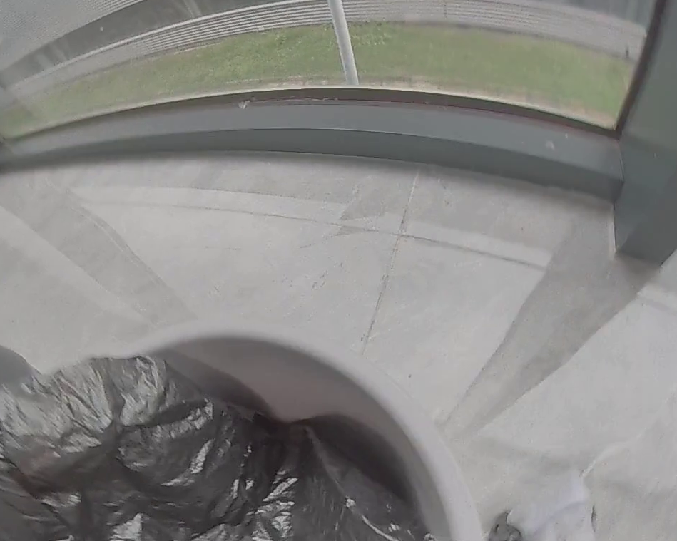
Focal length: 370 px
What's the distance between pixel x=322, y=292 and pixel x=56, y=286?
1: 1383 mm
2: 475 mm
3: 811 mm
2: 475 mm
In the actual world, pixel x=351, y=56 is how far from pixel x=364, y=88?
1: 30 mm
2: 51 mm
2: 51 mm
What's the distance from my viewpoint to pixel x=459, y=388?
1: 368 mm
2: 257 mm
1: 368 mm
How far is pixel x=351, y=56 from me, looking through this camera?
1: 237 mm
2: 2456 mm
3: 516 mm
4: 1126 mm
3: 516 mm
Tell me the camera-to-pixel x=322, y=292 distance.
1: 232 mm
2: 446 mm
2: 446 mm
